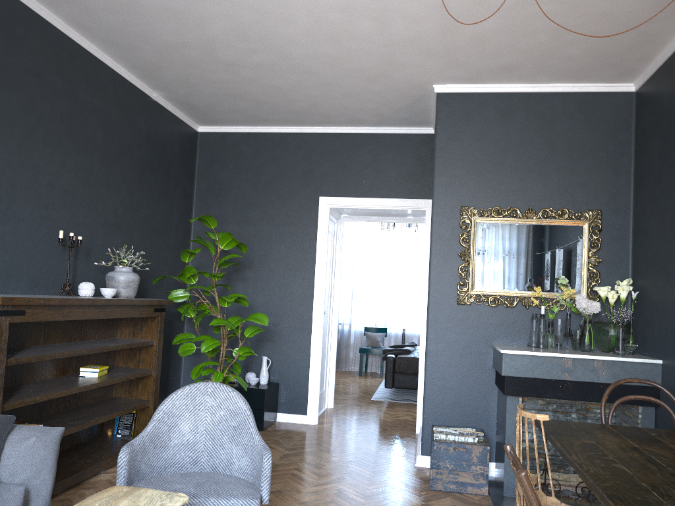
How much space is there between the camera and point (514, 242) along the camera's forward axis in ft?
14.8

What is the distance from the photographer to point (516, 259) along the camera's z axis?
177 inches

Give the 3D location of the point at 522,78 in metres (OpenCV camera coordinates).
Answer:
(1.41, -1.40, 4.45)

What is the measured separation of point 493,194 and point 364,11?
69.9 inches

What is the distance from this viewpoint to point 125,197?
483 cm

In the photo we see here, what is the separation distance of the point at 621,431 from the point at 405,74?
299 centimetres

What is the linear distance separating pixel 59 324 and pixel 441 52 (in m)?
3.22

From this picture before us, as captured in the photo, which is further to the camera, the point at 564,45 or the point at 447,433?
the point at 447,433

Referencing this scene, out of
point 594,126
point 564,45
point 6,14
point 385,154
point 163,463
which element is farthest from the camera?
point 385,154

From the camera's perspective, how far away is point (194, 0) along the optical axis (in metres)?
3.54

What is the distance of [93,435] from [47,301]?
1.70m

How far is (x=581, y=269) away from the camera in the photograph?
174 inches

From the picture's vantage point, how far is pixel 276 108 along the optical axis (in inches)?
215

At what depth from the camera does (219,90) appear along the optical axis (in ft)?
16.7

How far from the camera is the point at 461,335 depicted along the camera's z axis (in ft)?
14.9

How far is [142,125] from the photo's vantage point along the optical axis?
5048mm

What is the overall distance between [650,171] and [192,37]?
3.32 metres

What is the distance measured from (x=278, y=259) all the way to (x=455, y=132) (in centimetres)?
227

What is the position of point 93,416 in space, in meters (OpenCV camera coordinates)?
(-1.65, 1.04, 3.96)

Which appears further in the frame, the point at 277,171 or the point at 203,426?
the point at 277,171

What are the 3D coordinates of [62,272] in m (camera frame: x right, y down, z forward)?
(-1.91, 0.07, 4.05)

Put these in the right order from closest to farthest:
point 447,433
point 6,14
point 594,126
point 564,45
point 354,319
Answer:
1. point 6,14
2. point 564,45
3. point 447,433
4. point 594,126
5. point 354,319
